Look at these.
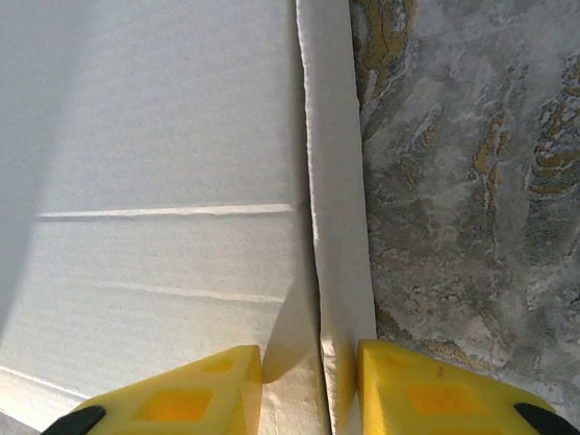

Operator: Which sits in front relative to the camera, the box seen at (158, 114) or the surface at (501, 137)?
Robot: the surface at (501, 137)
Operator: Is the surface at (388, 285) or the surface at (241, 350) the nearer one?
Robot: the surface at (241, 350)
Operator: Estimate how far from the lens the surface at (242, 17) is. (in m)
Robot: approximately 0.106 metres
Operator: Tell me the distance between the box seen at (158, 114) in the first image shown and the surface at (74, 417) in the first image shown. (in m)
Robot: approximately 0.087 metres
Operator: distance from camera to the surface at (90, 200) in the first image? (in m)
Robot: approximately 0.146 metres
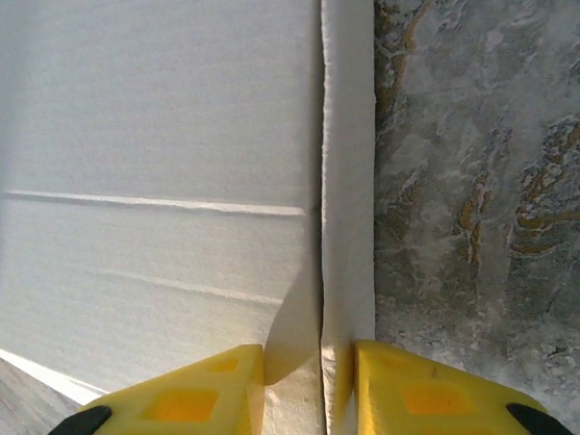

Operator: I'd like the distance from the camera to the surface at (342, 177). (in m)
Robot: approximately 0.097 metres
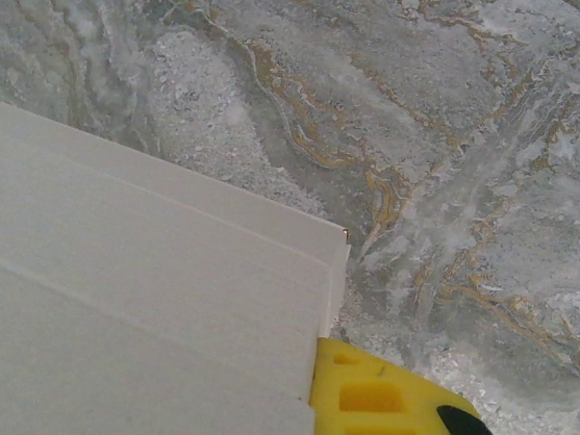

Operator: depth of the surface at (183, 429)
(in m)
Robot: approximately 0.059 metres
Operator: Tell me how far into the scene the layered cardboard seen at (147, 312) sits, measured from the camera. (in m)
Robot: approximately 0.065 metres
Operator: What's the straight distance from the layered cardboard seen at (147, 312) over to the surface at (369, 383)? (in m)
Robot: approximately 0.040 metres
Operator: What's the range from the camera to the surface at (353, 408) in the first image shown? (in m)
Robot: approximately 0.102 metres
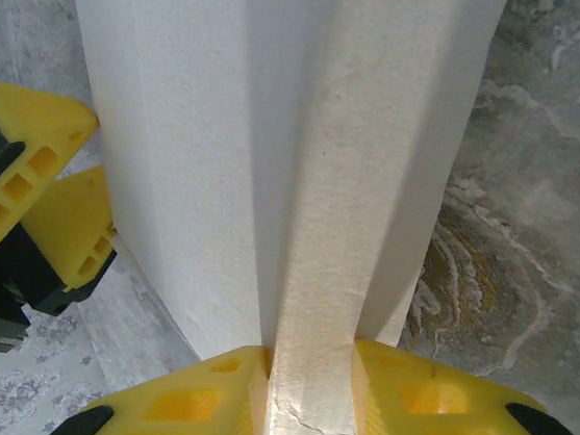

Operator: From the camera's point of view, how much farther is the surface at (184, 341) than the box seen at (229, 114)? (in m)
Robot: approximately 0.170 metres
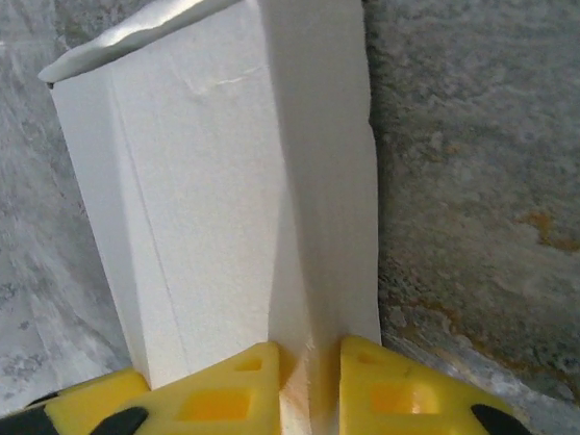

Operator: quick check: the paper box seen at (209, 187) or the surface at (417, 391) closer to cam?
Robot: the surface at (417, 391)
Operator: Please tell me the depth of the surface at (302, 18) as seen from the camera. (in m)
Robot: approximately 0.070 metres
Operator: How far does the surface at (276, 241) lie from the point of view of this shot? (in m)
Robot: approximately 0.083 metres
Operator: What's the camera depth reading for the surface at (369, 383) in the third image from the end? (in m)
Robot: approximately 0.071 metres
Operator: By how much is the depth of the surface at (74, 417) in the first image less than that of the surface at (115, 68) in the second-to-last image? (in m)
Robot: 0.076 metres
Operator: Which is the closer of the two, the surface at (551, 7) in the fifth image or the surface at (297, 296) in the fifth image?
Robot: the surface at (551, 7) in the fifth image
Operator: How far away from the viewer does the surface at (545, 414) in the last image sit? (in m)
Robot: approximately 0.083 metres
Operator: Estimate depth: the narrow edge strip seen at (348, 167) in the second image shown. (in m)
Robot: approximately 0.098 metres
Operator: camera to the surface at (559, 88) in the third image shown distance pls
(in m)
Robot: approximately 0.201 metres
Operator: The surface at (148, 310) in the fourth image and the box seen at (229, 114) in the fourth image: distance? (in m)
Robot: approximately 0.243 metres
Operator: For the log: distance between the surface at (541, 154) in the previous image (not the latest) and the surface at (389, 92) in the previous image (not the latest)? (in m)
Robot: approximately 0.031 metres
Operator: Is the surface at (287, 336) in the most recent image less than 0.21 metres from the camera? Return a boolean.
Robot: true
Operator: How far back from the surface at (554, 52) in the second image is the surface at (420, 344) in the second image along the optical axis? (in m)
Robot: approximately 0.027 metres
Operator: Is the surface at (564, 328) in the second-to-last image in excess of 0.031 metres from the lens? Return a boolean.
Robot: true
